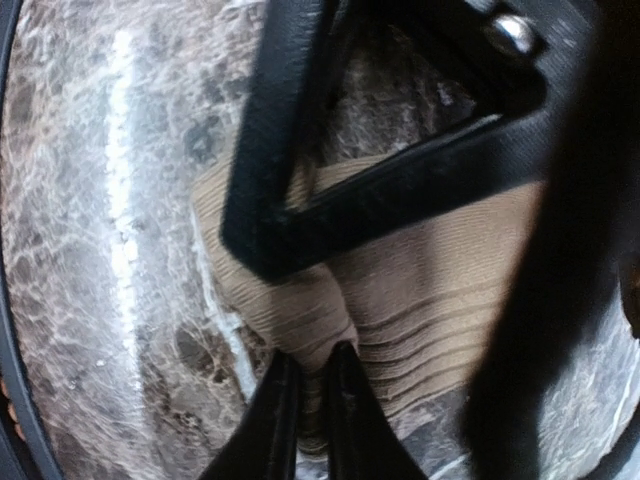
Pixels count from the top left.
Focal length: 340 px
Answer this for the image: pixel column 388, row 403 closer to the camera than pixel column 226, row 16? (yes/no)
No
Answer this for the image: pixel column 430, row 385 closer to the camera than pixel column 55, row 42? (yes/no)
No
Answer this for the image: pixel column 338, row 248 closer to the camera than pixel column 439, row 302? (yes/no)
Yes
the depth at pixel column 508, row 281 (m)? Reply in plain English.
Approximately 0.109 m.
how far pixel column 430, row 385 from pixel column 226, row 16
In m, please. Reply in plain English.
That's roughly 0.133 m.
